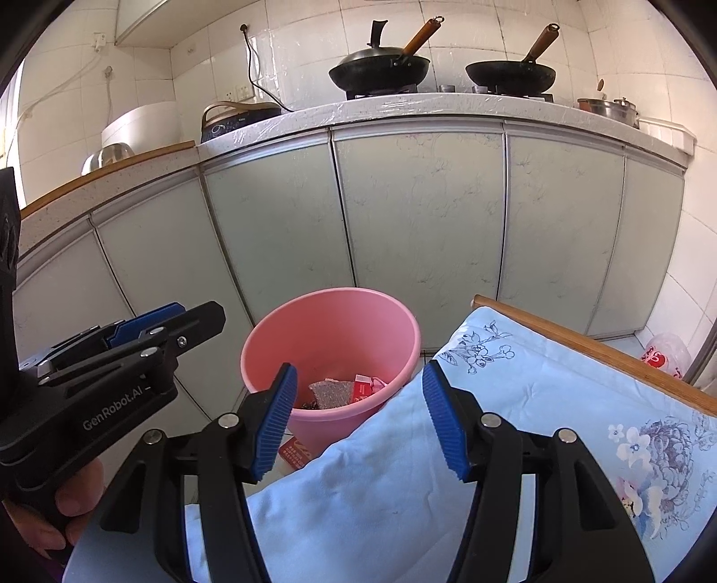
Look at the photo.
The camera sees the spot at (131, 369) at a depth of 0.063 meters.
Looking through the camera, the spot at (471, 335) is about 0.302 meters away.
The additional distance from the camera to the spot at (425, 157), beyond the spot at (412, 403), is 0.299 meters.
The distance from the spot at (471, 335) to the spot at (131, 369) is 0.314 meters.
Taking depth into account, the spot at (283, 411) and the spot at (407, 277) are 0.652 meters apart.
The spot at (173, 194) lies at roughly 0.529 meters from the camera.
The spot at (283, 411) has a depth from the camera of 0.096 meters.
